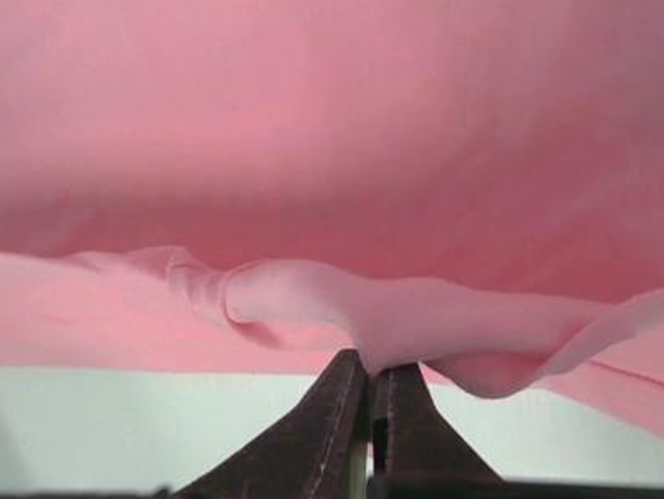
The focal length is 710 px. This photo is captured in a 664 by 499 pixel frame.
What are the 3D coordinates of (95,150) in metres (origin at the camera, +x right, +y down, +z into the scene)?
(-0.112, -0.047, 0.351)

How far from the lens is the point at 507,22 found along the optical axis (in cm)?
22.9

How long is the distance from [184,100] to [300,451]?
0.246m

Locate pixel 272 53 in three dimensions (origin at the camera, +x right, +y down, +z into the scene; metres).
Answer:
(-0.022, -0.075, 0.280)

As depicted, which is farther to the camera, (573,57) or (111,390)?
(111,390)

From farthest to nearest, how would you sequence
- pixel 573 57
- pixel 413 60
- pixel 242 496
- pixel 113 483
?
pixel 113 483, pixel 413 60, pixel 573 57, pixel 242 496

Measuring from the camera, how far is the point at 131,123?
1.090 feet

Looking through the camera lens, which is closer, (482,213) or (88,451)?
(482,213)

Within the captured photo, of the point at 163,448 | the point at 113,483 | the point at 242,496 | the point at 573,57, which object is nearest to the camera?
the point at 242,496

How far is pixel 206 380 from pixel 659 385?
226 millimetres

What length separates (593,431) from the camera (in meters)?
0.264

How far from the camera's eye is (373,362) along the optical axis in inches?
5.21

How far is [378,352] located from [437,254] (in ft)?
0.461

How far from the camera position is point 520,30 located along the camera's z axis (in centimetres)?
22.8

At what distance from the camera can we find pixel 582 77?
0.222 m

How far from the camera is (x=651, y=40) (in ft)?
0.683

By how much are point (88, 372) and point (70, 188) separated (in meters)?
0.116

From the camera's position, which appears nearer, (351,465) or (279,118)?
(351,465)

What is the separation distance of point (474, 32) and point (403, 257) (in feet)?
0.296

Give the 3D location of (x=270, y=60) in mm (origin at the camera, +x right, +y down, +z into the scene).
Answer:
(-23, -73, 282)

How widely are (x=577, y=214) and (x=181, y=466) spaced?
0.280m

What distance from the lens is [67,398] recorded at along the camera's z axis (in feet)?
1.465

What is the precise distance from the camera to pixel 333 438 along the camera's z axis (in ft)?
0.309
